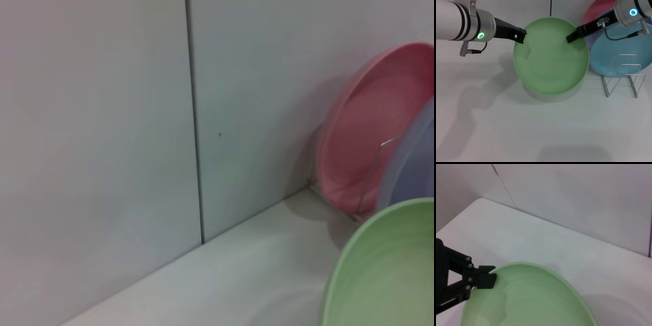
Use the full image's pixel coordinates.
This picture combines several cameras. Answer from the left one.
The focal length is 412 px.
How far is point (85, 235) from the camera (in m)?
0.370
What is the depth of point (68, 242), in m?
0.362
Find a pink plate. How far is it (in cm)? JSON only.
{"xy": [366, 142], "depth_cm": 48.9}
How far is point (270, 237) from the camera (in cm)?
48.2
